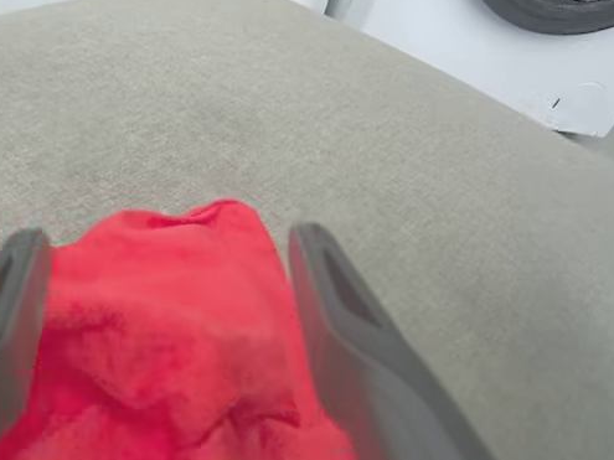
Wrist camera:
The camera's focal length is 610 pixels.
Operator: For this image, determine the depth of the point at x=39, y=42.
Robot: The camera is 0.346 m from the point at x=39, y=42.
Operator: Compute the depth of the point at x=610, y=268 in camera coordinates.
Robot: 0.370 m, roughly.
Operator: Of the point at x=548, y=166 and the point at x=328, y=197, which is a longer way from the camera?
Robot: Probably the point at x=548, y=166.
Operator: Can you see whether the point at x=355, y=56 or the point at x=591, y=365 is farther from the camera?
Robot: It's the point at x=355, y=56.
Operator: The point at x=407, y=298 — depth?
Robot: It's roughly 0.284 m from the lens.
